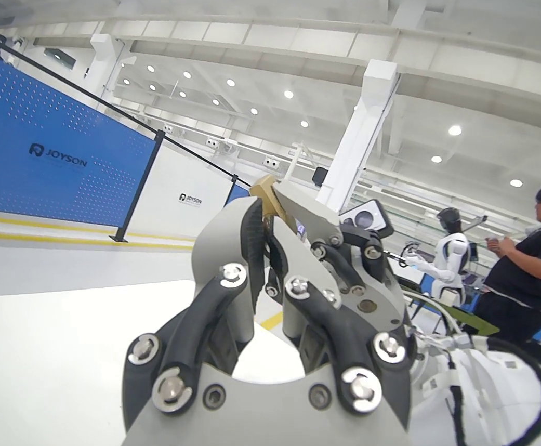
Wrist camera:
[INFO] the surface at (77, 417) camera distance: 0.25m.
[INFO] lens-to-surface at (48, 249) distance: 1.66m.
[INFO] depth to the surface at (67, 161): 1.85m.
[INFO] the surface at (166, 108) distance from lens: 8.52m.
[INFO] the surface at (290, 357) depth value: 0.54m.
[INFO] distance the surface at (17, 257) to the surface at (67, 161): 0.80m.
